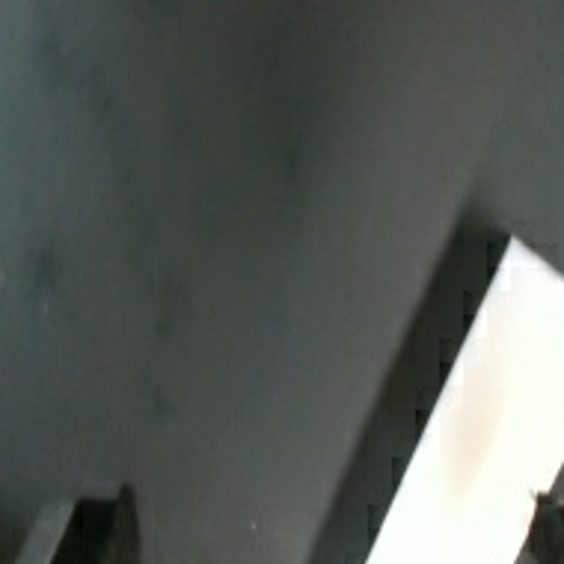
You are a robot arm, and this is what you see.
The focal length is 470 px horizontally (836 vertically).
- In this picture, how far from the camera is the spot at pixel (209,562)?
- 168 millimeters
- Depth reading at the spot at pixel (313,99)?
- 143 millimeters
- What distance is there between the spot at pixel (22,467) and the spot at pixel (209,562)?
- 64 millimeters
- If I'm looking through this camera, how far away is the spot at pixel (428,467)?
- 156 millimeters
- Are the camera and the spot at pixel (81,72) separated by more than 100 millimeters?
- yes
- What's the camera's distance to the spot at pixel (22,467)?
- 157 millimeters
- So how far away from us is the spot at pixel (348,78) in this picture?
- 143 millimeters
